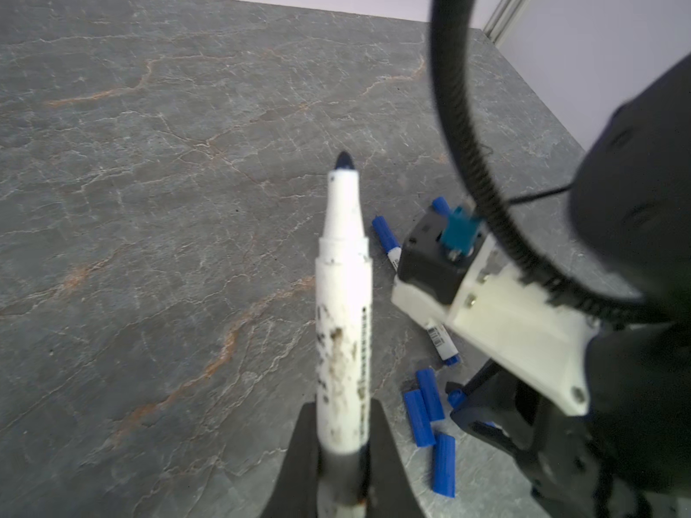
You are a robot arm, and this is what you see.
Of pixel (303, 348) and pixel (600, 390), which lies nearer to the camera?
pixel (600, 390)
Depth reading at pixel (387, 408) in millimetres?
221 mm
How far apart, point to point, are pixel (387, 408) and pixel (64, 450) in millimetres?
199 mm
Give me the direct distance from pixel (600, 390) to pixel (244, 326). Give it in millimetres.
200 mm
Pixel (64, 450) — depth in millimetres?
158 mm
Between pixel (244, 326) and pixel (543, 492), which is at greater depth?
pixel (244, 326)
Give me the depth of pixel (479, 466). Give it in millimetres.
223 mm
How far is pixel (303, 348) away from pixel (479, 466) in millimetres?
155 mm
